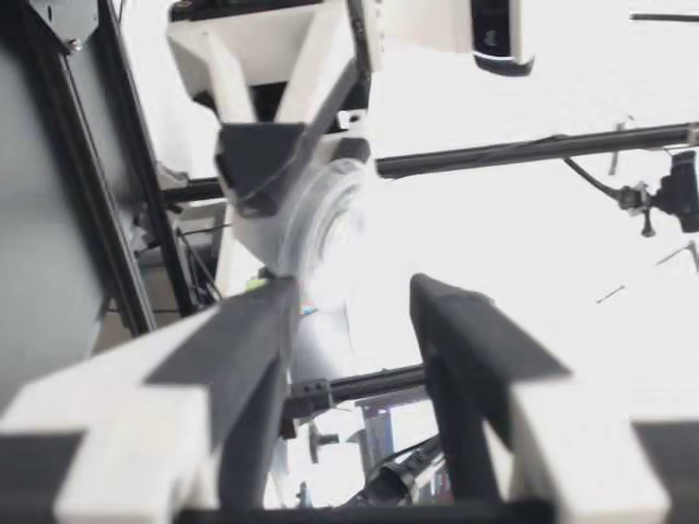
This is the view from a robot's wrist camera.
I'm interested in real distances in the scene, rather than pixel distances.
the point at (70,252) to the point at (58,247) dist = 2.4 centimetres
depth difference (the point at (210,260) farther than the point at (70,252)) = 70.6 centimetres
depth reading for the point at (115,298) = 63.2 centimetres
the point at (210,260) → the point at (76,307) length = 71.0 centimetres
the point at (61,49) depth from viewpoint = 51.8 centimetres
